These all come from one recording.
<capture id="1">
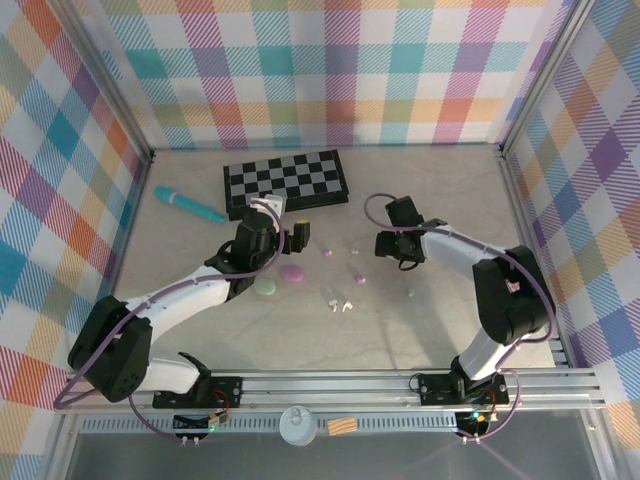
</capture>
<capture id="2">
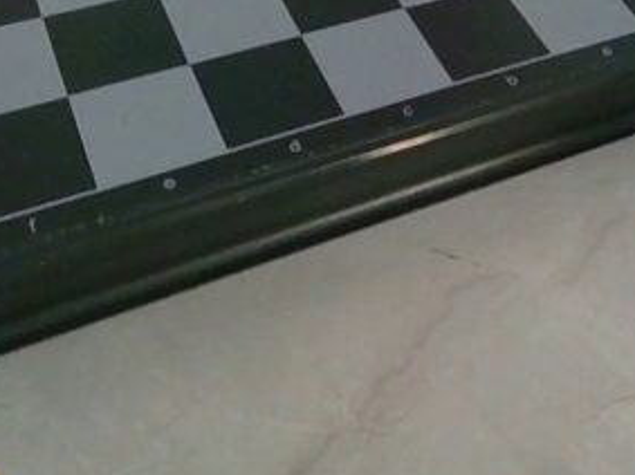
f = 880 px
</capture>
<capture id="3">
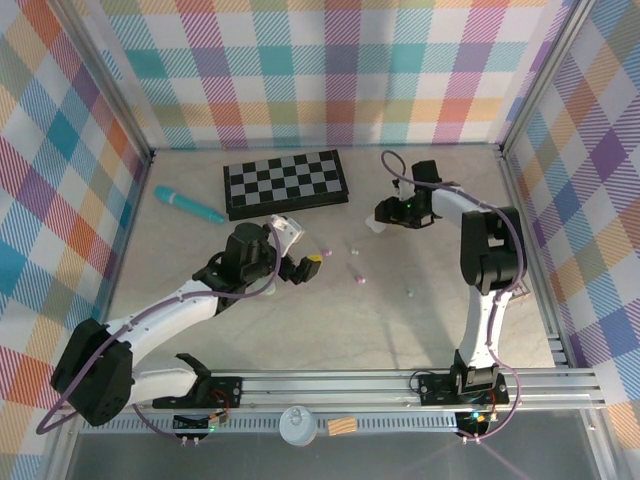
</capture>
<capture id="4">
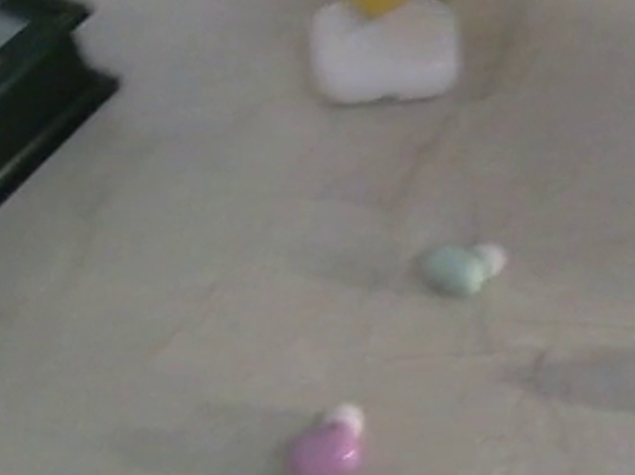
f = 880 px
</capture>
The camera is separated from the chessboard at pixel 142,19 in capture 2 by 31.2 centimeters.
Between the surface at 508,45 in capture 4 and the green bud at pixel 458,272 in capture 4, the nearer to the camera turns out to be the green bud at pixel 458,272 in capture 4.
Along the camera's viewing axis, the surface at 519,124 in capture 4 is 34.2 centimeters out.
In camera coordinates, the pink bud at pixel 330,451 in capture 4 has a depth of 26.3 centimeters.
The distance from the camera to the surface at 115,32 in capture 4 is 40.1 centimeters.
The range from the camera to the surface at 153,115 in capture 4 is 36.8 centimeters.
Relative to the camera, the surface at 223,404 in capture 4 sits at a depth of 28.9 centimeters.
